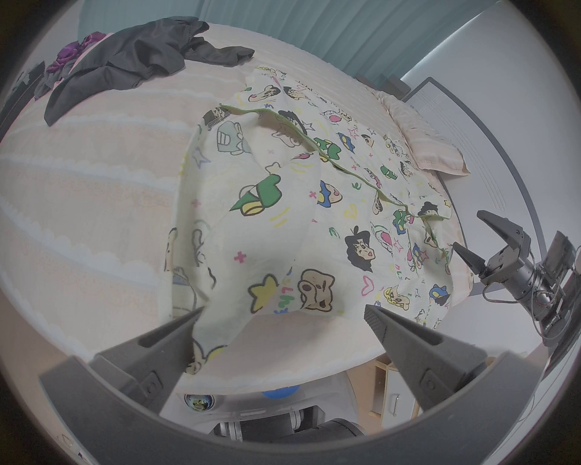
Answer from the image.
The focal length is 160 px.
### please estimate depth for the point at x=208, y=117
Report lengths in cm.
It's about 14.4 cm away.

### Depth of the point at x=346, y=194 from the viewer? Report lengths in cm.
That's 19.7 cm.

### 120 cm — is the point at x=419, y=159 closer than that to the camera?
Yes

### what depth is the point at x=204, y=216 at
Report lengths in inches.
It's roughly 4.5 in from the lens.

